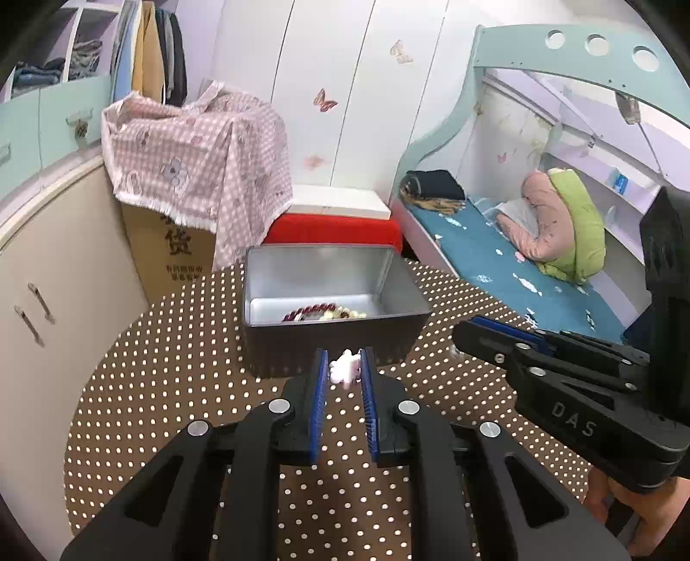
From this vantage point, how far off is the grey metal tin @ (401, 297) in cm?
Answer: 25.2 centimetres
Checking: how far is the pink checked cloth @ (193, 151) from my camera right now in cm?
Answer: 55.7 centimetres
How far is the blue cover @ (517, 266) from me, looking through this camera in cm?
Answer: 111.1 centimetres
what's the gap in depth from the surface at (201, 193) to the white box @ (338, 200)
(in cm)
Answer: 70.7 centimetres
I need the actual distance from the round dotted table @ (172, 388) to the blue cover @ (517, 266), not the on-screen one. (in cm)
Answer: 136.9 centimetres
